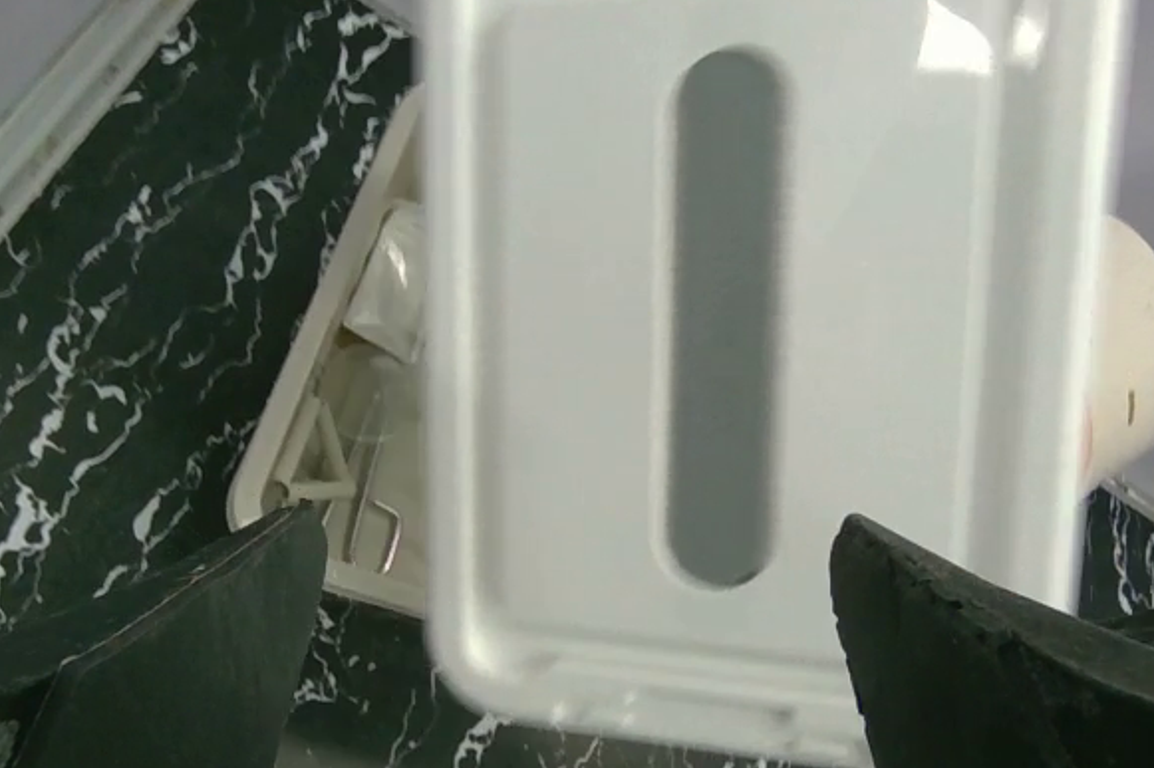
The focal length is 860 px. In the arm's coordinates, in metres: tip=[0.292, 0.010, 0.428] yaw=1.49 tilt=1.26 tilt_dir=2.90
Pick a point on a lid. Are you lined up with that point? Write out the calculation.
Lid: pixel (771, 128)
Spot straight below the gripper: (251, 663)
Error right in the picture ≈ 0.083 m
Error up in the picture ≈ 0.137 m
Picture right, in the arm's axes = (cos(yaw), sin(yaw)) = (cos(1.49), sin(1.49)) = (0.081, 0.997)
Picture up, in the arm's axes = (-sin(yaw), cos(yaw)) = (-0.997, 0.081)
Move = error right · picture right + error up · picture up = 0.083 · (0.081, 0.997) + 0.137 · (-0.997, 0.081) = (-0.130, 0.094) m
New position = tip + move = (0.292, 0.010) + (-0.130, 0.094) = (0.162, 0.104) m
Distance to move = √((-0.130)² + 0.094²) = 0.160 m
Lined up (within 0.02 m)? 0.160 ≥ 0.02, so no
